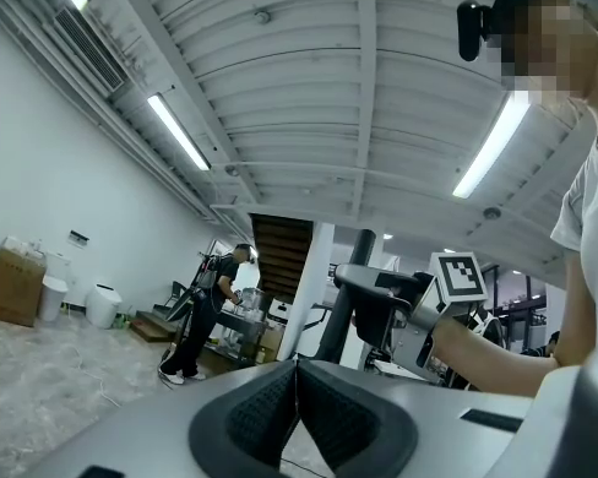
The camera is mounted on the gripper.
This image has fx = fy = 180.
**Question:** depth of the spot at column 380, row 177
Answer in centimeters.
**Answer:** 221.9

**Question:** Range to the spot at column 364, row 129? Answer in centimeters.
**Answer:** 154.2

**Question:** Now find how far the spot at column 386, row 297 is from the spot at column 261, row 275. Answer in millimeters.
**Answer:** 4572

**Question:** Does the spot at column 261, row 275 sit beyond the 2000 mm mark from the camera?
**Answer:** Yes.

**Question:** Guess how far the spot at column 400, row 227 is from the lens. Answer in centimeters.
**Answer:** 271.7

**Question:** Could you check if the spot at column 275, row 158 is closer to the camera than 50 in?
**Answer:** No.

